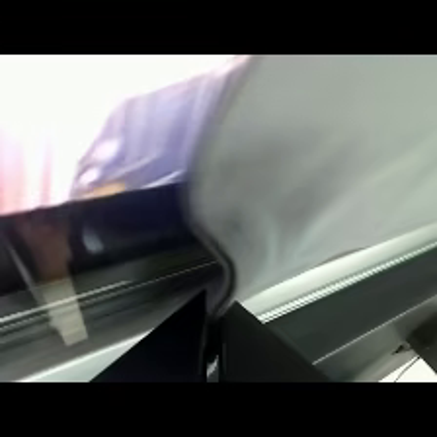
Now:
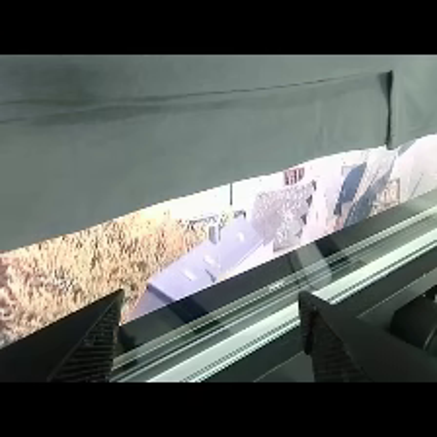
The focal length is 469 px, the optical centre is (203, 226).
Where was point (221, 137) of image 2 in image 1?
out of view
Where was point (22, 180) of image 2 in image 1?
out of view
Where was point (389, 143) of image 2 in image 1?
out of view
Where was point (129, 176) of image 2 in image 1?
out of view
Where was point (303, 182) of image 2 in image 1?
out of view
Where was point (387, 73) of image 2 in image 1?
out of view
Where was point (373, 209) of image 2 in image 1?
out of view
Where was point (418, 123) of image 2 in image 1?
out of view
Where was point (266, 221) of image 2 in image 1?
out of view
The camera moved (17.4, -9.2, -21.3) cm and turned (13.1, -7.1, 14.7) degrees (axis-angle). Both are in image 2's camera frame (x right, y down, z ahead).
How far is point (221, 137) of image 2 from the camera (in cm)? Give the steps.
Same point in image 1: out of view, so can't triangulate
Depth ≈ 36.7 cm
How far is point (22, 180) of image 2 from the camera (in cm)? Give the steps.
Same point in image 1: out of view, so can't triangulate
Depth ≈ 28.5 cm
